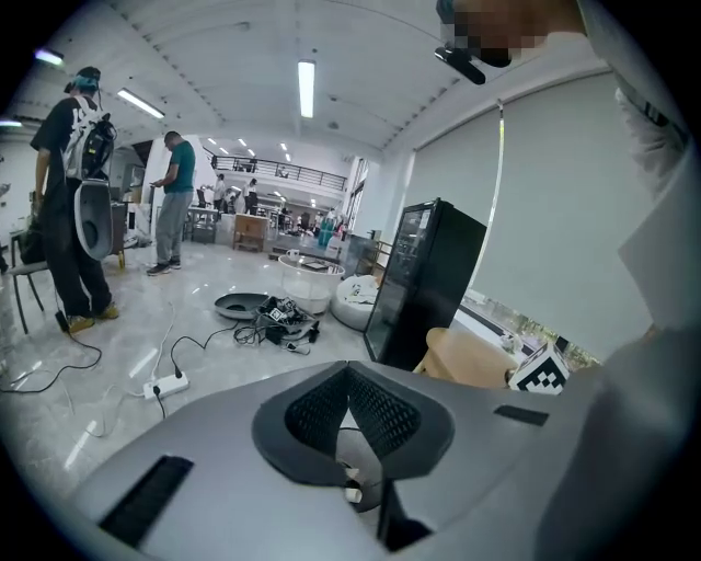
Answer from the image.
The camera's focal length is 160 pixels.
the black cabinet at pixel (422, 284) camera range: 812 mm
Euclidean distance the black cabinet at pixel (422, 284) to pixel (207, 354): 1244 mm
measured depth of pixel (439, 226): 725 mm
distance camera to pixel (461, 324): 1065 mm
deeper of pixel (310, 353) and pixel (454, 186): pixel (454, 186)
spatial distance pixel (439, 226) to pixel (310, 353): 1048 mm
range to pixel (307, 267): 1311 mm
